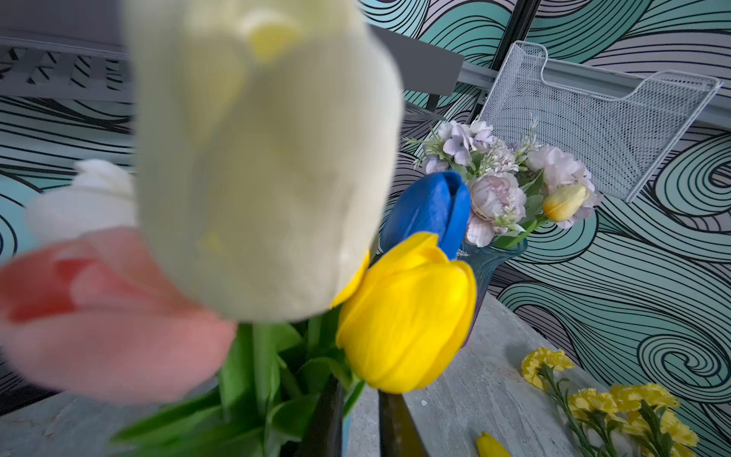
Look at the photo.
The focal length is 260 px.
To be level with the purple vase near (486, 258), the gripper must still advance 22.4 centimeters.
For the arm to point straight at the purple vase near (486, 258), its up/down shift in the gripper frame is 9.1 centimeters down.
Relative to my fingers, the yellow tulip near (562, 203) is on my right.
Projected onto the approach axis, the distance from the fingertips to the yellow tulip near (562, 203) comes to 21.9 centimeters.
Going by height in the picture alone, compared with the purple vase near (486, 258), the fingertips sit lower.
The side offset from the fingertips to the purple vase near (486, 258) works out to 16.5 centimeters to the right.
